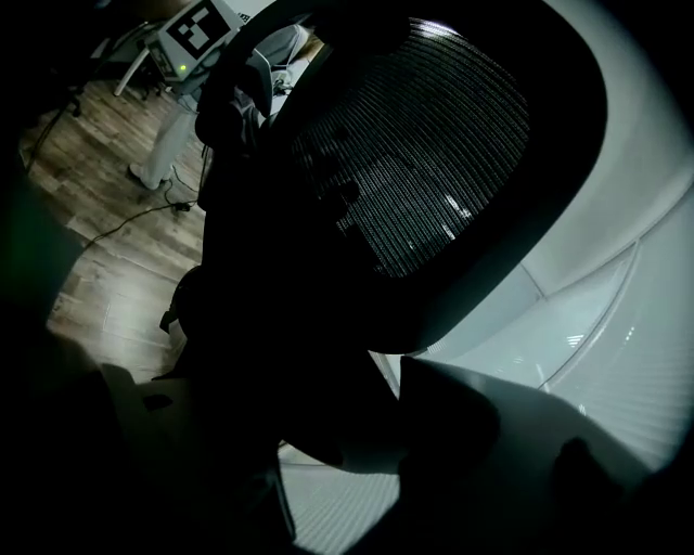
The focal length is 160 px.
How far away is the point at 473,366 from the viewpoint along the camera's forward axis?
36.16 inches

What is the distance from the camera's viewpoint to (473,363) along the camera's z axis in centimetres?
97.3
